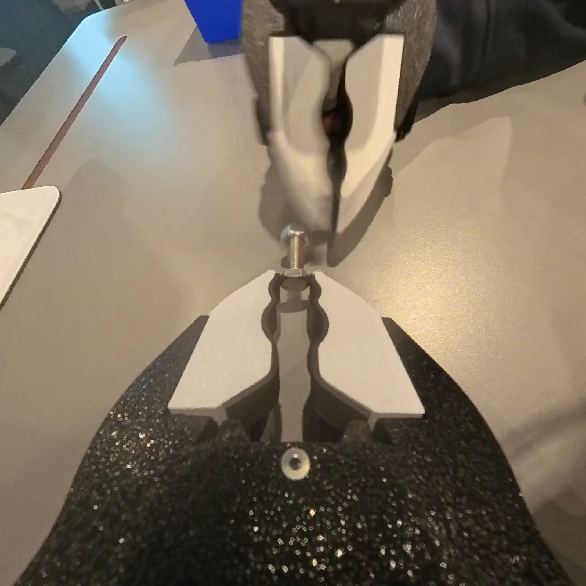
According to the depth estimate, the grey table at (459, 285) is 14.2 centimeters from the camera.
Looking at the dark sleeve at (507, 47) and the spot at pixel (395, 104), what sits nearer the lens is the spot at pixel (395, 104).
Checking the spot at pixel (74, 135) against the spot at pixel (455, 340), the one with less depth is the spot at pixel (455, 340).
